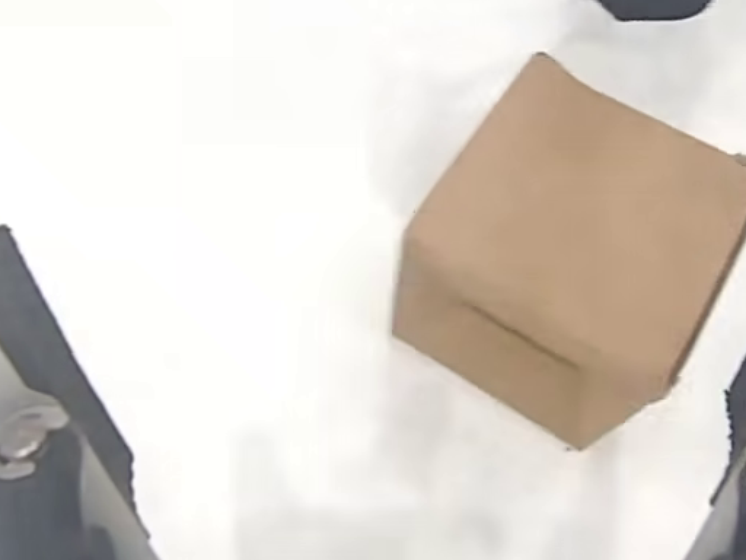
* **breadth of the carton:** 3 inches.
